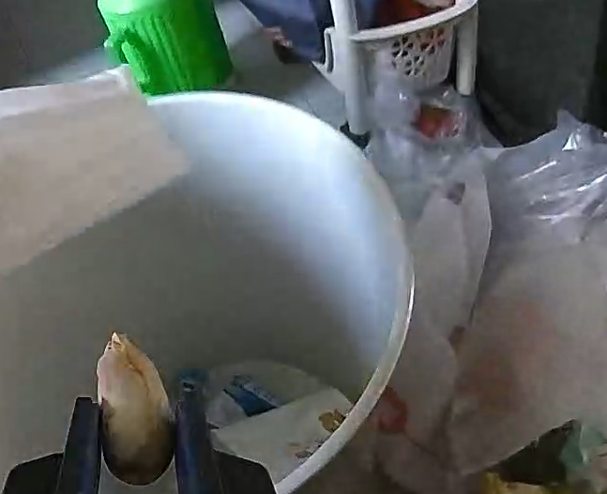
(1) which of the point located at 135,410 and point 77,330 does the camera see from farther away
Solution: point 77,330
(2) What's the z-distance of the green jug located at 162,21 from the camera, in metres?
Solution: 0.749m
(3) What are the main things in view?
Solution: White bin, green jug, plastic bags, white rack, gripper holding a small item
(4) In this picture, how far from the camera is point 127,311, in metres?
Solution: 0.328m
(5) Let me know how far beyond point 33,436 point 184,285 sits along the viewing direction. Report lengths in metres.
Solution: 0.073m
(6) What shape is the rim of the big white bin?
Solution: Round
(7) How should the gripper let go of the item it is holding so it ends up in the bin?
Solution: Move over the bin's opening, then open the jaws
